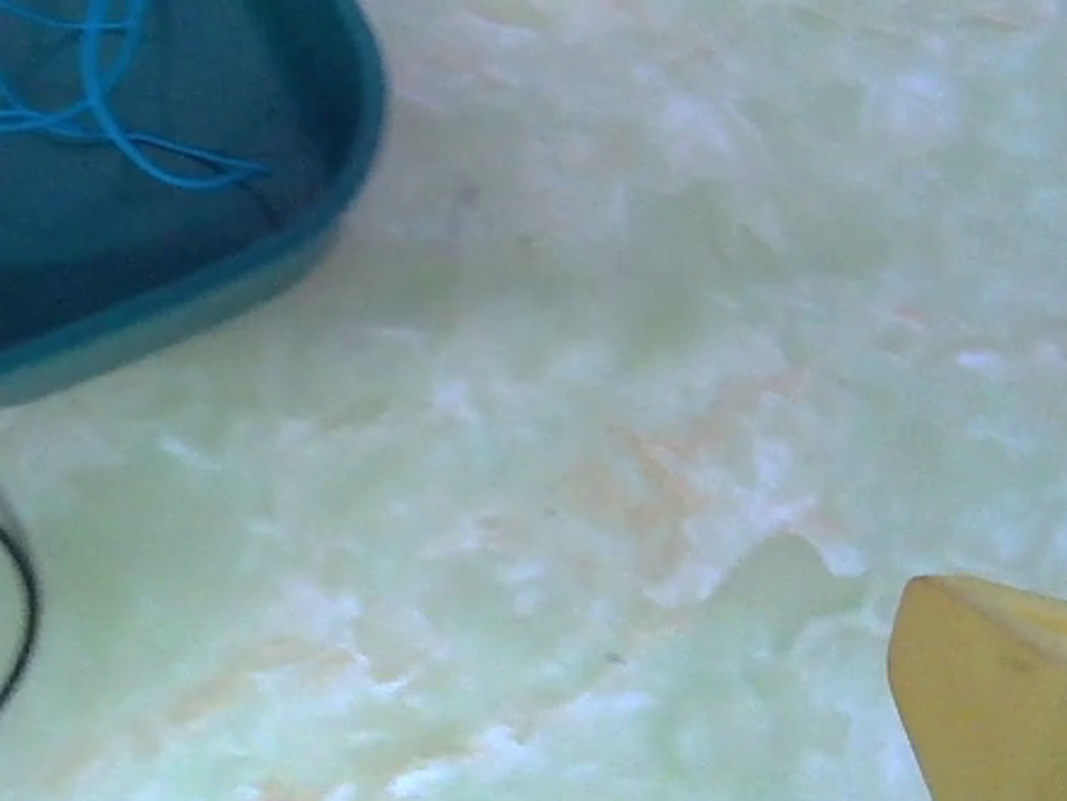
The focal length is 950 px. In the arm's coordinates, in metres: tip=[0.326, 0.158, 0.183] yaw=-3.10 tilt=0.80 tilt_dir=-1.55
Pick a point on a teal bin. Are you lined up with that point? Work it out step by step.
Teal bin: at (352, 98)
Where the gripper would land, going straight down: (408, 633)
Error right in the image ≈ -0.013 m
Error up in the image ≈ 0.133 m
Image right, in the arm's axes = (cos(yaw), sin(yaw)) = (cos(-3.10), sin(-3.10)) = (-0.999, -0.042)
Image up, in the arm's axes = (-sin(yaw), cos(yaw)) = (0.042, -0.999)
Move = error right × image right + error up × image up = -0.013 × (-0.999, -0.042) + 0.133 × (0.042, -0.999) = (0.019, -0.132) m
Target = tip + move = (0.326, 0.158) + (0.019, -0.132) = (0.345, 0.026) m
Distance to move = √(0.019² + (-0.132)²) = 0.133 m
Lined up (within 0.02 m)? 0.133 ≥ 0.02, so no
